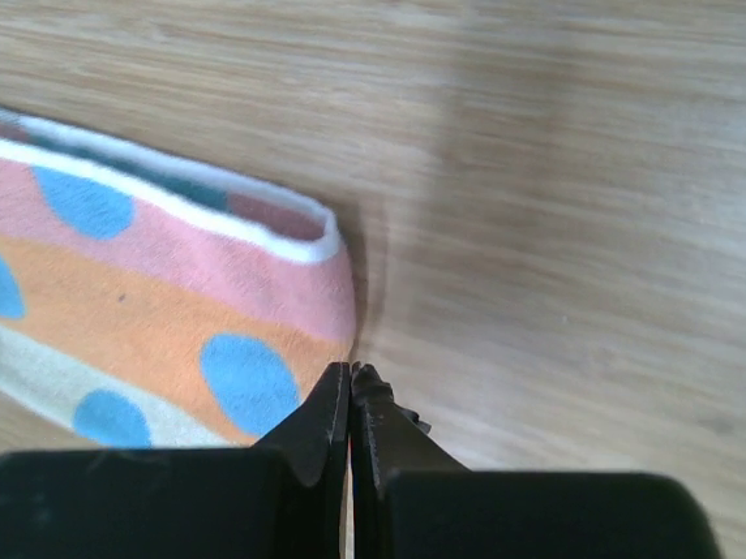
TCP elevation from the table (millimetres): 26
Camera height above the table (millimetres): 132
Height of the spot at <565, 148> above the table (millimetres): 0
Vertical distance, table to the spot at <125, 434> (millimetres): 22
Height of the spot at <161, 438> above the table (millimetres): 20
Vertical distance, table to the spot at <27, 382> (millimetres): 19
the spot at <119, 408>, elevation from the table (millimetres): 18
